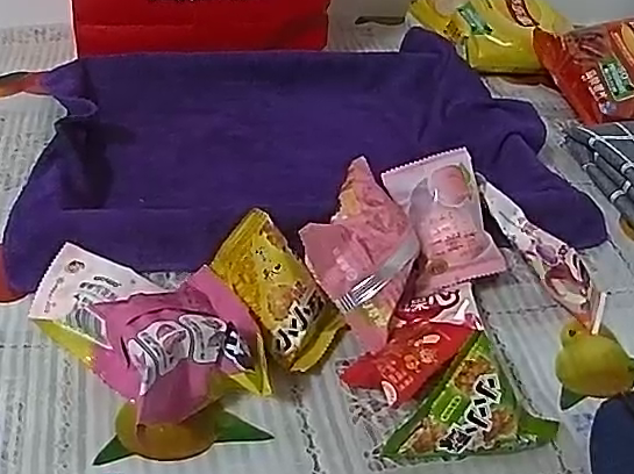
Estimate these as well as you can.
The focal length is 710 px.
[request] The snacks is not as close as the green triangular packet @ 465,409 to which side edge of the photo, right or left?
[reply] right
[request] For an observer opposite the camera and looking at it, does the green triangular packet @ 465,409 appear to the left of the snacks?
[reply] yes
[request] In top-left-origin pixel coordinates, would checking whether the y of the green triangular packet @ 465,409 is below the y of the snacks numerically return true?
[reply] no
